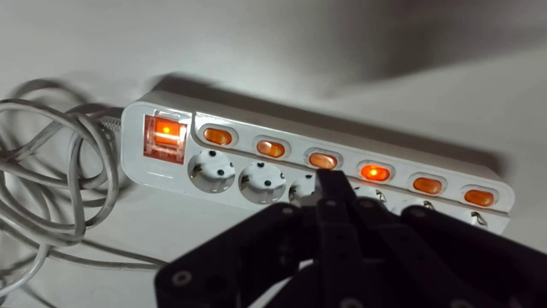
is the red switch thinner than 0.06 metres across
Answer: Yes.
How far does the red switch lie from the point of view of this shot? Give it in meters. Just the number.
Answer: 0.245
